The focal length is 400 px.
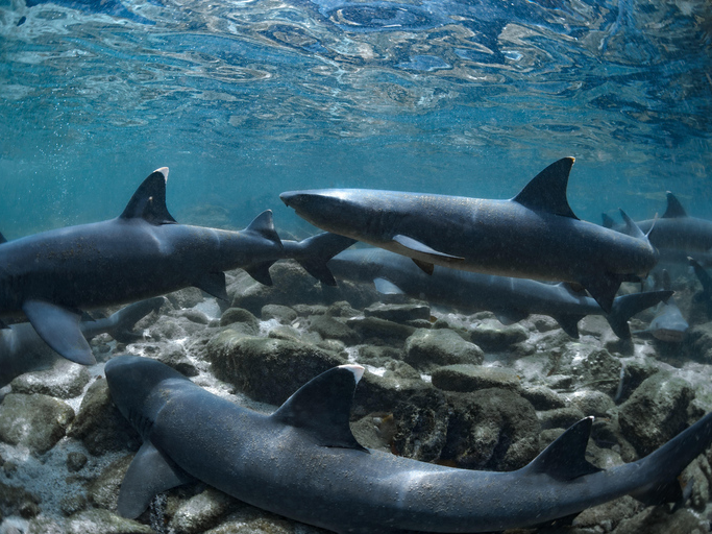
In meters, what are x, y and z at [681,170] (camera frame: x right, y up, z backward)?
(22.97, 6.80, -27.43)

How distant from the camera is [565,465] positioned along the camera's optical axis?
2877mm

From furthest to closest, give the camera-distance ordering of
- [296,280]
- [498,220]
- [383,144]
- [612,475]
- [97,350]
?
[383,144] → [296,280] → [97,350] → [498,220] → [612,475]

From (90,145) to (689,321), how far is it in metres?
45.0

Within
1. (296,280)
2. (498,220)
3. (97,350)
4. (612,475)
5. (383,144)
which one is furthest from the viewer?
(383,144)

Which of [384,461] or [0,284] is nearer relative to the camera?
[384,461]

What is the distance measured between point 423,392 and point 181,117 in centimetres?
2630

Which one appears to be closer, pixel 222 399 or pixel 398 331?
pixel 222 399

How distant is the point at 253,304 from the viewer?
774 centimetres

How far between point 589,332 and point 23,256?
962cm

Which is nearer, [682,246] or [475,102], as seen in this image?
[682,246]

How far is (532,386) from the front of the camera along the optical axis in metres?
4.82

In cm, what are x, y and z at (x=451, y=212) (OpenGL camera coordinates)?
(107, 61, -441)

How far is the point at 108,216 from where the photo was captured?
1592 inches

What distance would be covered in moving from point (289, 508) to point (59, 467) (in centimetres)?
226

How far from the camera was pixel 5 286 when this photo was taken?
13.4ft

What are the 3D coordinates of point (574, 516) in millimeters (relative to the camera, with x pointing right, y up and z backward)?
(1684, -1918, -3010)

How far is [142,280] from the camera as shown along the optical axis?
4545 millimetres

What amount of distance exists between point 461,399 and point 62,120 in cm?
3199

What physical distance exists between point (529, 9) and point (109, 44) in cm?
1377

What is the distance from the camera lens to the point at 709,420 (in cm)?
273

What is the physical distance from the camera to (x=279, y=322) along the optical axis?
710cm

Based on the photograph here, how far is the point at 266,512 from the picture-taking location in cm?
308
